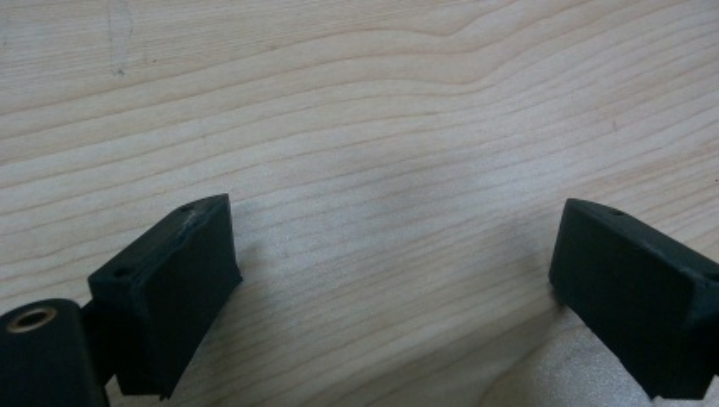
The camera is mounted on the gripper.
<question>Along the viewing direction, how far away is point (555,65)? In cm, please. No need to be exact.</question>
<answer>About 13 cm</answer>
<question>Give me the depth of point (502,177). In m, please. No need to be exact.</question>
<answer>About 0.11 m</answer>
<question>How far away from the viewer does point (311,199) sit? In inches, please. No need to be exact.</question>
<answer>About 4 in</answer>
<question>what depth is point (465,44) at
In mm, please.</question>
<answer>About 138 mm</answer>
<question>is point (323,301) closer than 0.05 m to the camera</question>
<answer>No</answer>
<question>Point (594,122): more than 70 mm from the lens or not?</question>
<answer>Yes</answer>
